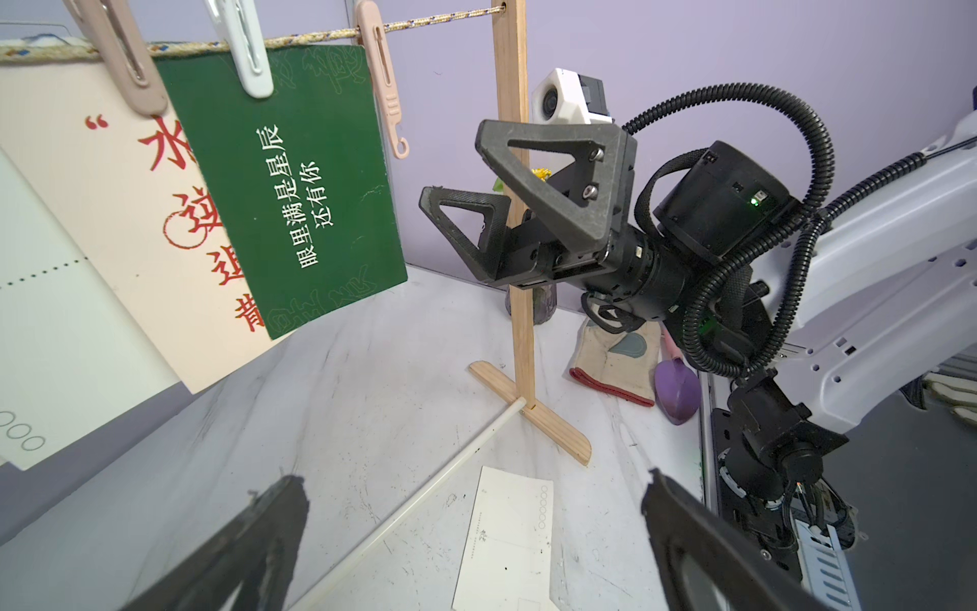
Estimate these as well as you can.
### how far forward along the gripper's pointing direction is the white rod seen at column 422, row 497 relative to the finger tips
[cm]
20.8 cm

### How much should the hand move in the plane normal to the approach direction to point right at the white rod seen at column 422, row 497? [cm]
Left 7.1 cm, down 30.0 cm

